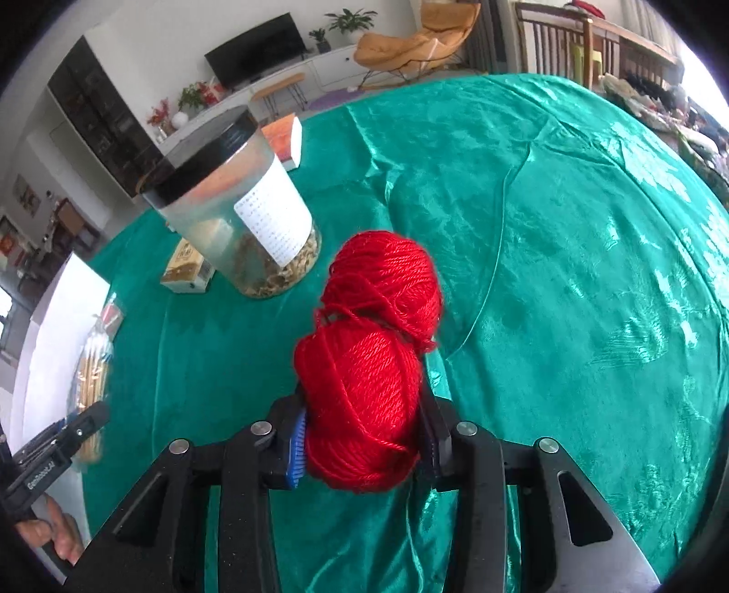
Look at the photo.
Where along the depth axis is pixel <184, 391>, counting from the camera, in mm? 182 mm
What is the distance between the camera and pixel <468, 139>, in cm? 23.7 cm
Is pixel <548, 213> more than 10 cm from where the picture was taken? Yep
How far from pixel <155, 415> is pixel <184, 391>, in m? 0.046 m
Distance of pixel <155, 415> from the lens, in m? 0.179 m
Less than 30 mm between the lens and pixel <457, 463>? Nope
